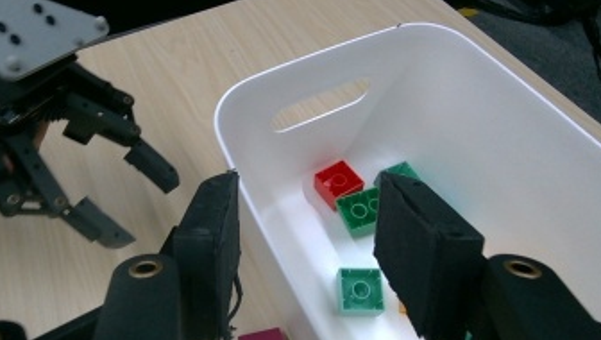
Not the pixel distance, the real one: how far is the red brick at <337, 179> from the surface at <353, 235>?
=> Around 5.0 cm
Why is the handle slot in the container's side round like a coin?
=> It isn't round; the handle slot is a long, narrow opening with rounded ends.
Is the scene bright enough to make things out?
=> Yes, it's fairly evenly lit
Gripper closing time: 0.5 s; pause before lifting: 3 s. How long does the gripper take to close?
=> 0.5 s
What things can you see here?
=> White bin, toy bricks, black gripper fingers, another gripper, wooden table
